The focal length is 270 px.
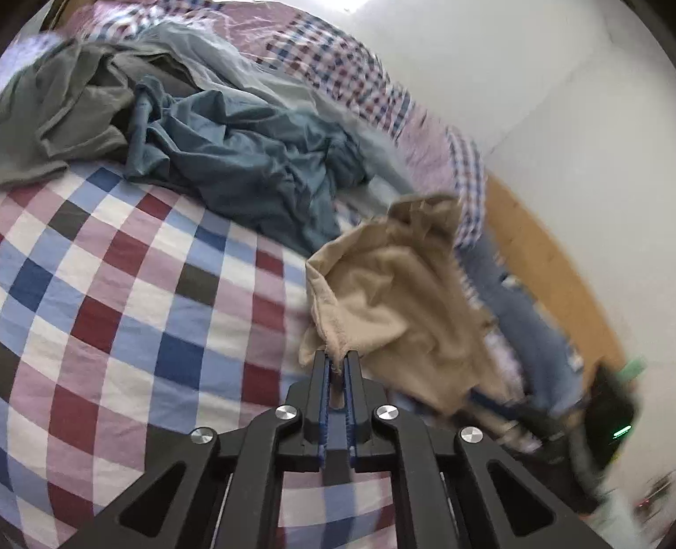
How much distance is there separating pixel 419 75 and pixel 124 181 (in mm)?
1413

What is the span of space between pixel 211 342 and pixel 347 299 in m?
0.109

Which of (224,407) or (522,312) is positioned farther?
(522,312)

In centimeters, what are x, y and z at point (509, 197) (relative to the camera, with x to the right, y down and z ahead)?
(88.5, -41.2, 116.8)

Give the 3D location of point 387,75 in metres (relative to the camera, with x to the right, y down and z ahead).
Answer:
(0.188, -0.754, 0.814)

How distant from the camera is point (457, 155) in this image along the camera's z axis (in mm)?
841

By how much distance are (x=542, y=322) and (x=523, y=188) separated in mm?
890

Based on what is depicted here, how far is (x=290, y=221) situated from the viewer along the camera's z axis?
0.814ft

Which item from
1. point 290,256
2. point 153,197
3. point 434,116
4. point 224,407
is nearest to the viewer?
point 224,407

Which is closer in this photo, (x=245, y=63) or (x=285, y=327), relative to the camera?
(x=285, y=327)

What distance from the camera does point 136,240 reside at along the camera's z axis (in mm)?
132

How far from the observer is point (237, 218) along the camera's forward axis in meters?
0.220

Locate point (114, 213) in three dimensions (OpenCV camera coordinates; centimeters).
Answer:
(-14.3, -4.2, 12.8)

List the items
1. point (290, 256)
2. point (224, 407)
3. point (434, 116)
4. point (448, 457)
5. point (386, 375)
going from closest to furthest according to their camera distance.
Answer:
point (448, 457), point (224, 407), point (386, 375), point (290, 256), point (434, 116)

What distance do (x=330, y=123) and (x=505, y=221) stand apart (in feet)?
3.541

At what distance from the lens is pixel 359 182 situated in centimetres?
45.4

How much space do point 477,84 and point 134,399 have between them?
171.2 centimetres

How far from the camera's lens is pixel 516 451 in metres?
0.142

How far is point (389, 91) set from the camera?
0.807 m

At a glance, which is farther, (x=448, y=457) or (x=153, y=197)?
(x=153, y=197)

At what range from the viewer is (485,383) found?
29.3 cm

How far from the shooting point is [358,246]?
0.243 meters

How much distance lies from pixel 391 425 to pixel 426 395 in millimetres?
172
